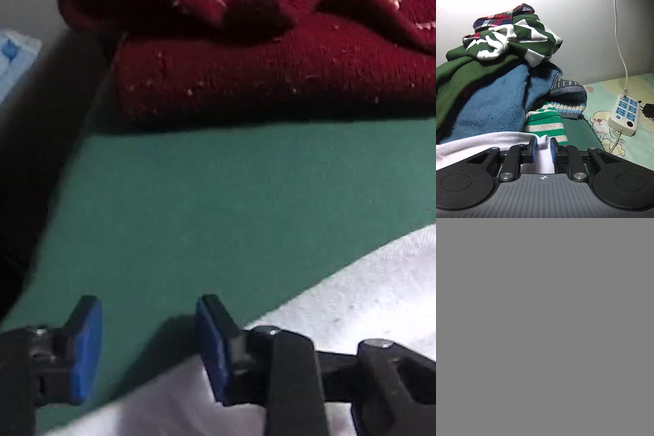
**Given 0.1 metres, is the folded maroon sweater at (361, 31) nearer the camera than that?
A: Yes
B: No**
B

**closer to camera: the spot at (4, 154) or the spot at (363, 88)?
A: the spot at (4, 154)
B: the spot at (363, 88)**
B

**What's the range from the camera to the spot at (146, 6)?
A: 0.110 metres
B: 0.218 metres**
B

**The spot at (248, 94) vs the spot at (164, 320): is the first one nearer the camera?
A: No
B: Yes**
A

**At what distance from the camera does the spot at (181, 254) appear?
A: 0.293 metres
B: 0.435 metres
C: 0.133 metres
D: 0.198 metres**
D

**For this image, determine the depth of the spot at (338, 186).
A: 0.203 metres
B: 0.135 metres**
A

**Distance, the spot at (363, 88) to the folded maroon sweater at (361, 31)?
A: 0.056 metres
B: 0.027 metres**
B

